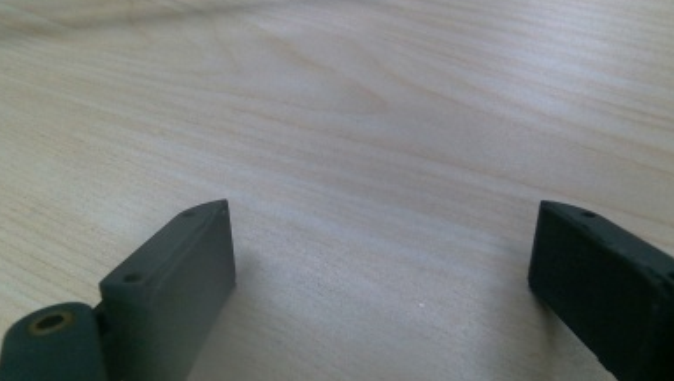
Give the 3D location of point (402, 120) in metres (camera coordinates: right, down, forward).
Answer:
(0.022, -0.024, 0.129)

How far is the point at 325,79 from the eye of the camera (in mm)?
139

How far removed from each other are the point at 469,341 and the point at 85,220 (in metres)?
0.112

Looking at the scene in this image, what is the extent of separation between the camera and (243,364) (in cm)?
9.2

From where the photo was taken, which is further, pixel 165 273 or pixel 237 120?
pixel 237 120

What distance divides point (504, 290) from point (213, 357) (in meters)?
0.076

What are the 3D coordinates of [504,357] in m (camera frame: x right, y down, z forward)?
(0.041, 0.041, 0.091)

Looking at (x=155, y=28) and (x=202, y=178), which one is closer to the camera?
(x=202, y=178)

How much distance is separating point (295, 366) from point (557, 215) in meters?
0.069

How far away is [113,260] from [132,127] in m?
0.048

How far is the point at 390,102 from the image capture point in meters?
0.132

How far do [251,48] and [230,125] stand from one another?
0.124 ft

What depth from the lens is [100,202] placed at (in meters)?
0.116

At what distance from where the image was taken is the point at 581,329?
7.2 cm

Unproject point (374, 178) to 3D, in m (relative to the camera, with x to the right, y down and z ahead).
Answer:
(0.012, -0.004, 0.117)

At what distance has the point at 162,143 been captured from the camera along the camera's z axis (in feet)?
0.415

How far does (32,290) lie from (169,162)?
49 mm

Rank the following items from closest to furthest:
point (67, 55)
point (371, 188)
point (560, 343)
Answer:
point (560, 343), point (371, 188), point (67, 55)

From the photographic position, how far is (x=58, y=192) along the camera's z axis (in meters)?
0.118

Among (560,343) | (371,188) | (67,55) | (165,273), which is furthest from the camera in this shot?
(67,55)

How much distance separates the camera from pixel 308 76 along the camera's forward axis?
5.50 inches

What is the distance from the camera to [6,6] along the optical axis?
0.540ft

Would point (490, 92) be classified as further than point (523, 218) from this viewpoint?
Yes
